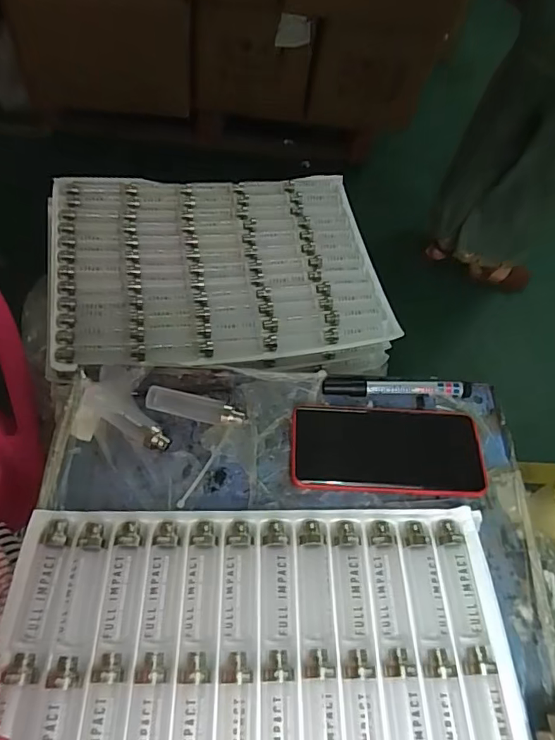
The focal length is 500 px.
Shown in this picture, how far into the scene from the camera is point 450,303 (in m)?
1.543

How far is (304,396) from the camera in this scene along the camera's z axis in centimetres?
45.9

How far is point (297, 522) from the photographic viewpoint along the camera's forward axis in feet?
1.268

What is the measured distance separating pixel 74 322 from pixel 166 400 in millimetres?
265

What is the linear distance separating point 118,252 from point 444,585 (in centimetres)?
58.6

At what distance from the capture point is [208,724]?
31.0 centimetres

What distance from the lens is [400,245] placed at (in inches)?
60.22

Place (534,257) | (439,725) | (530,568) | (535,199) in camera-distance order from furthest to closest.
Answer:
(534,257) → (535,199) → (530,568) → (439,725)

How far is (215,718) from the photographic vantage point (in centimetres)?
31.2

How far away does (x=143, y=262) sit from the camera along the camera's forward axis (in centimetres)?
71.3

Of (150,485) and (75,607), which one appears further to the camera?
(150,485)

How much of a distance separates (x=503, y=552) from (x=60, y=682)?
32.7 centimetres

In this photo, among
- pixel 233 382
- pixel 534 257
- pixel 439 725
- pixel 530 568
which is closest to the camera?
pixel 439 725

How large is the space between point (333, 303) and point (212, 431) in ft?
1.155

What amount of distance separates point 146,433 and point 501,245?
127.7 centimetres

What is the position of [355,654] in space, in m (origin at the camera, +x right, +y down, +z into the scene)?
(0.052, 0.189, 0.335)

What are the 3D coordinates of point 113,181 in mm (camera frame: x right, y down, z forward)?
(-255, -293, 782)

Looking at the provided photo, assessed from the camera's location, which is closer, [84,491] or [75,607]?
[75,607]

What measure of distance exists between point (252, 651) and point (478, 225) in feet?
4.404

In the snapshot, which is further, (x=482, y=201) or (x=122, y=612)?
(x=482, y=201)

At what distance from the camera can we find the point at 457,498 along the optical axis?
16.14 inches

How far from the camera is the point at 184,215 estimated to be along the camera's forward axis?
30.55 inches

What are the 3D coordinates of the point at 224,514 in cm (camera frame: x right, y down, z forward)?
(-4.1, 11.1, 38.7)
